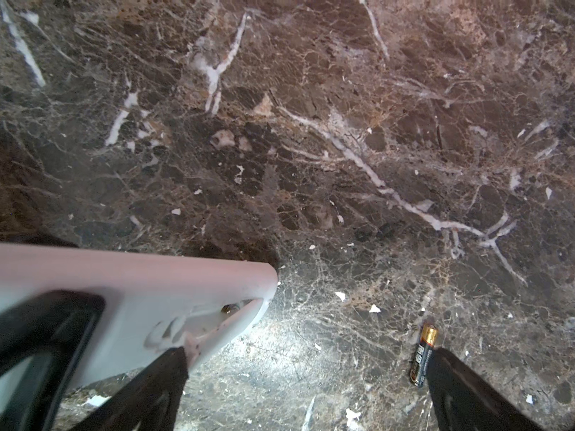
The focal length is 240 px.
Prompt: The remote control located at (131, 284) is how far from the camera, in cm?
Response: Approximately 8.2 cm.

Prompt: Can you tell how far point (461, 114) is from the camera, in cm?
Response: Approximately 17.7 cm.

Prompt: I'd like to know the distance between point (205, 406) and the remote control located at (131, 284). I need it in cm.
Response: Approximately 14.9 cm.

Prompt: camera distance: point (102, 413) less than point (371, 339)?
Response: Yes.

Prompt: Looking at this photo, what's the depth of point (238, 53), in cm?
Response: Approximately 17.9 cm.

Prompt: how far between point (461, 114) and point (238, 53)
I need it in cm.
Response: Approximately 17.1 cm.

